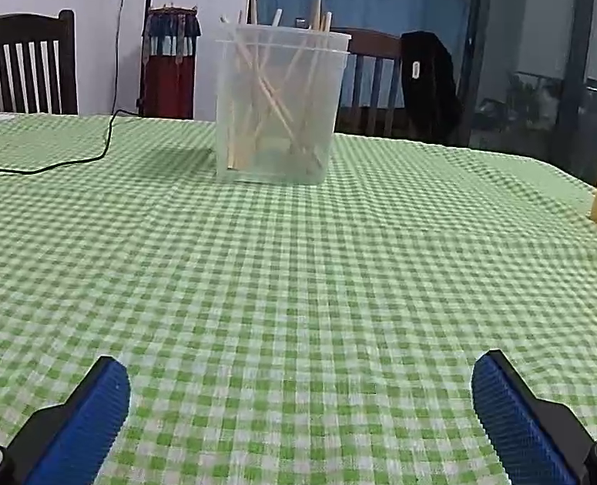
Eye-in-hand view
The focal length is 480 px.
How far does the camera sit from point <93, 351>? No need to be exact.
24 centimetres
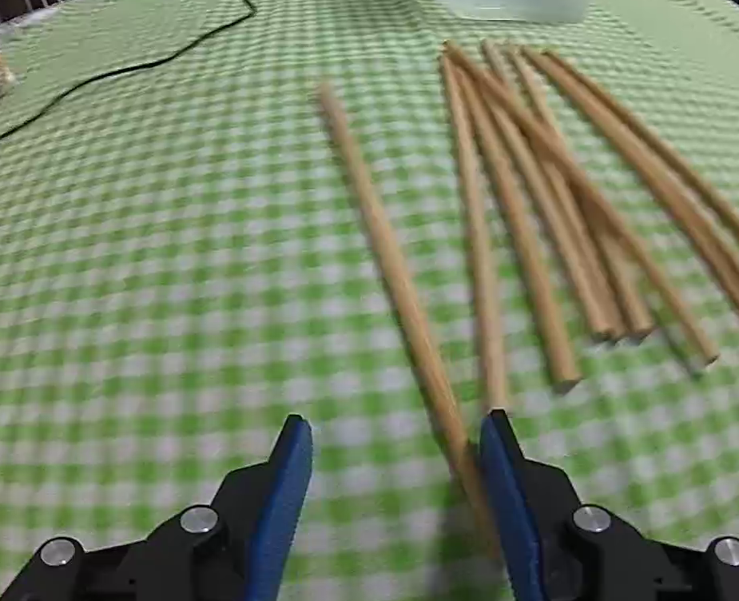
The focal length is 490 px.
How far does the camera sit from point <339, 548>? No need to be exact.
11 centimetres
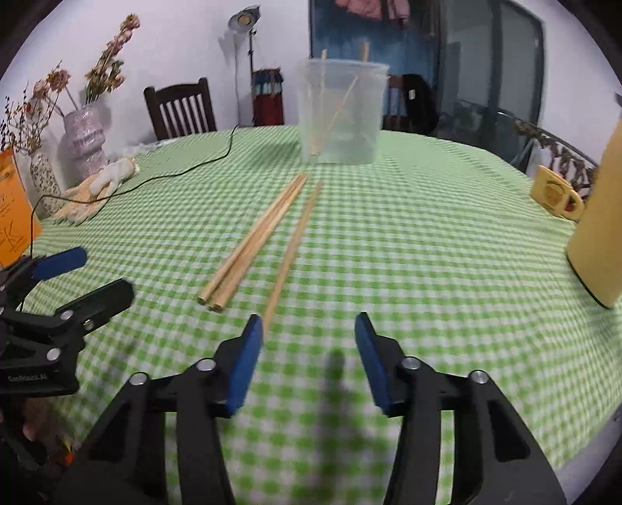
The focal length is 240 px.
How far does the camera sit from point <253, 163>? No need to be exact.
38 centimetres
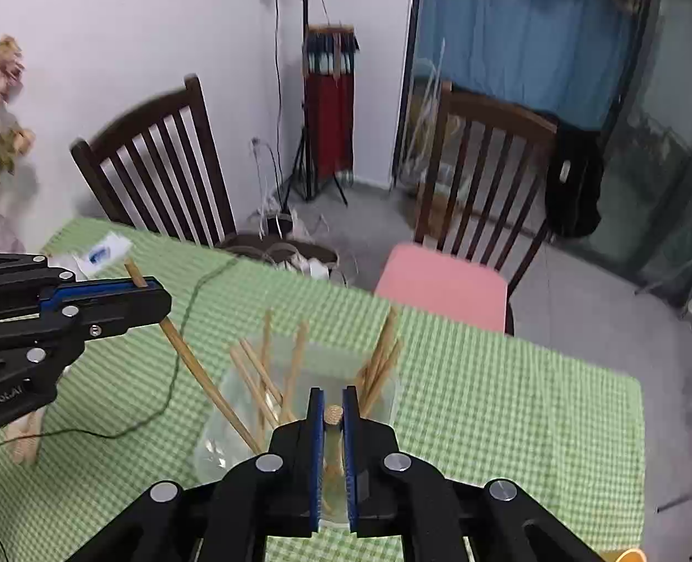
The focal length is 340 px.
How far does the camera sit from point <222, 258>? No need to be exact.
58 centimetres
